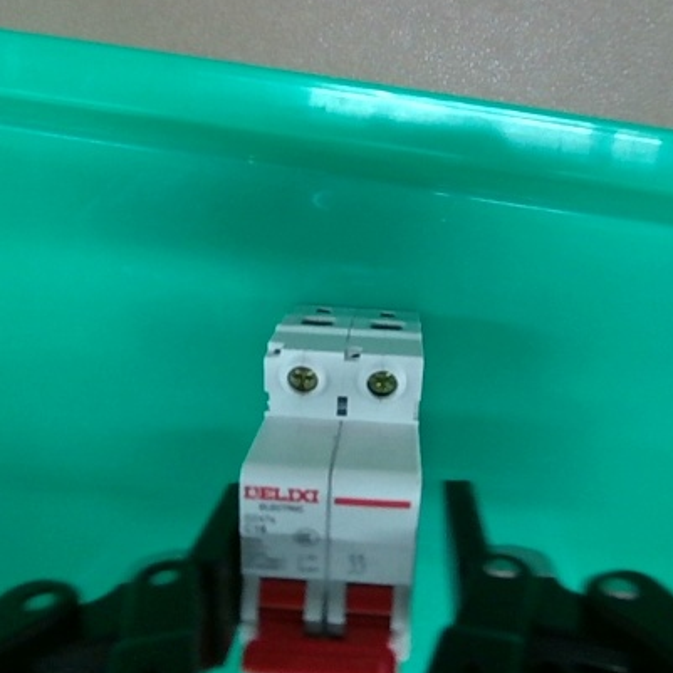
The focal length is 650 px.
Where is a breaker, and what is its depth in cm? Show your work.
Position in the image: (331, 475)
Endpoints: (240, 490), (420, 493)
Size in the image = sqrt((420 - 240)**2 + (493 - 490)**2) = 180 px
Physical size ~ 3.6 cm
Distance from the camera = focal length * physical size / size in the image = 650 * 3.6 / 180 = 13.0 cm
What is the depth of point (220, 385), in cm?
19.1
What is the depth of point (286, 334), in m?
0.159
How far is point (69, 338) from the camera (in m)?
0.189
